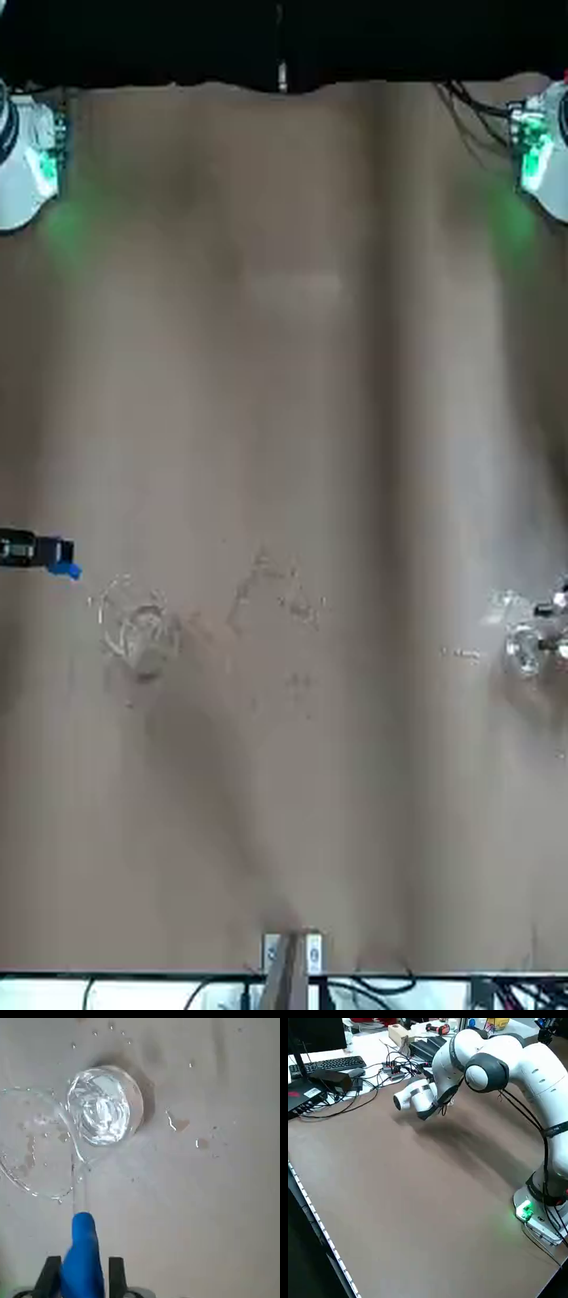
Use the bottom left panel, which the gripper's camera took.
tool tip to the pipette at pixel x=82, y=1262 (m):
0.020
